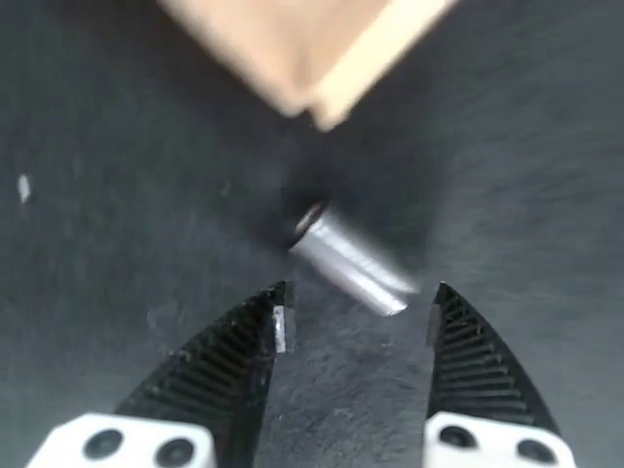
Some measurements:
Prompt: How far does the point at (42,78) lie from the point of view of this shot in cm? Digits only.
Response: 11.9

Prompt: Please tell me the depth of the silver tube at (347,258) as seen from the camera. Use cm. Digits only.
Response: 12.9

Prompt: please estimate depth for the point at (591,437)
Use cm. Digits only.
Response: 16.5

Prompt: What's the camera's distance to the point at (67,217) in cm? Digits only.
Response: 13.6

